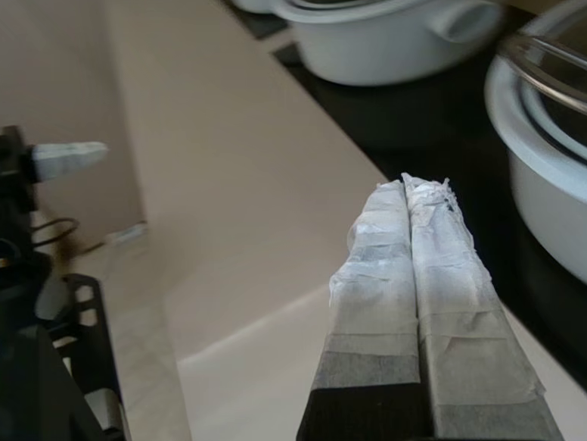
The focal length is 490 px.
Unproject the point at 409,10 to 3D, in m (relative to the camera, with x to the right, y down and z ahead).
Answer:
(0.143, -0.257, 0.581)

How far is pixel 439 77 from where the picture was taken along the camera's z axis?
647 millimetres

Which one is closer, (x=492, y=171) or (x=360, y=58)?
(x=492, y=171)

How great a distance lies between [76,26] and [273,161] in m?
1.399

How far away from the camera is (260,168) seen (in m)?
0.638

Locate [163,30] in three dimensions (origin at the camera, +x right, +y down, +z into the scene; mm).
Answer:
(-288, -428, 1152)

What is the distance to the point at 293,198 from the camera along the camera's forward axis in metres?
0.571

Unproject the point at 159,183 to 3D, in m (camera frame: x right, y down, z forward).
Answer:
(-0.177, -0.049, 0.691)

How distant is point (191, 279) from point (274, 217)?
0.110 metres

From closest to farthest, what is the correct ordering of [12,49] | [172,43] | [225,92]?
[225,92] < [172,43] < [12,49]

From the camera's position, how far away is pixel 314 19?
63.5cm

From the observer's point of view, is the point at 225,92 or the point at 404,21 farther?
the point at 225,92

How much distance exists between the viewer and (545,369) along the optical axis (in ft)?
1.086

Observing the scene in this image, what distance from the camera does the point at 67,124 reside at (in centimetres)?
189.0

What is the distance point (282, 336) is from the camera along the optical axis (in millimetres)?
435

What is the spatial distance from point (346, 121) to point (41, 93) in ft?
4.971

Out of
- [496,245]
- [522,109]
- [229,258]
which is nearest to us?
[522,109]

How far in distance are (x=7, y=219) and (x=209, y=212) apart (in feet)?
0.668

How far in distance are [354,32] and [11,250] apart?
47.2 centimetres

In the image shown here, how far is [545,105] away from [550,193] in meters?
0.074

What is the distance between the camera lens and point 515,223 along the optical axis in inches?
16.90

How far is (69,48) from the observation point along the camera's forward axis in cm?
175.4

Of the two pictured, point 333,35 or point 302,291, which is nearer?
point 302,291
